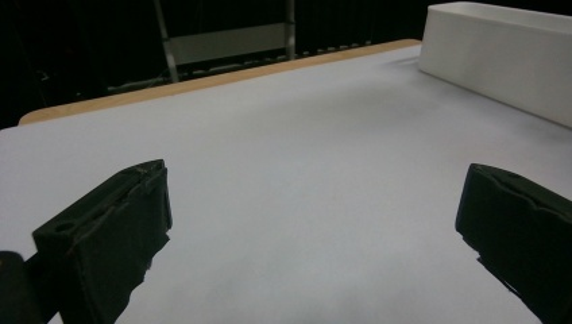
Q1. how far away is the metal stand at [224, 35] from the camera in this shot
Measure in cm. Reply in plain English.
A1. The metal stand at [224, 35] sits 169.3 centimetres from the camera.

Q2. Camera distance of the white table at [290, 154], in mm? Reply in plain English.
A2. The z-distance from the camera to the white table at [290, 154] is 298 millimetres.

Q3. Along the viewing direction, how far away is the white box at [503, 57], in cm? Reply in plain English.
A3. The range from the camera to the white box at [503, 57] is 36.3 centimetres.

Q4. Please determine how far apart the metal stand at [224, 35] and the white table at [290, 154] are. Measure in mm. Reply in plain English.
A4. From the metal stand at [224, 35] to the white table at [290, 154] it is 1614 millimetres.

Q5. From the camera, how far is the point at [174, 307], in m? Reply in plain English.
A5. Along the camera's viewing axis, the point at [174, 307] is 0.174 metres out.

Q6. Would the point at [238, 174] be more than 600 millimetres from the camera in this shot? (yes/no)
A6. no

